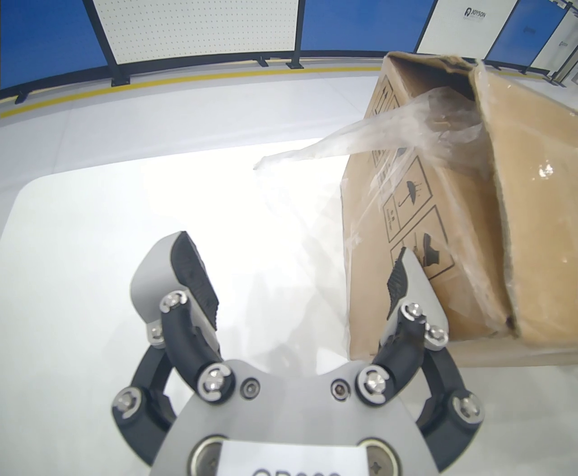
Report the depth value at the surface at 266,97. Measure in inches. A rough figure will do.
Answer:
64 inches
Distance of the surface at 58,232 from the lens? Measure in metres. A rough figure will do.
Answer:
0.24 metres
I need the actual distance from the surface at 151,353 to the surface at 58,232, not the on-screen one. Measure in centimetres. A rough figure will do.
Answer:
28 centimetres
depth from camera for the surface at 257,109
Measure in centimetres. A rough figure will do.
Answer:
153 centimetres
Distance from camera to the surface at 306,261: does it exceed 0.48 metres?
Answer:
No
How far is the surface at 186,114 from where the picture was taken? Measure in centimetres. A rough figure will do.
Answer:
142 centimetres
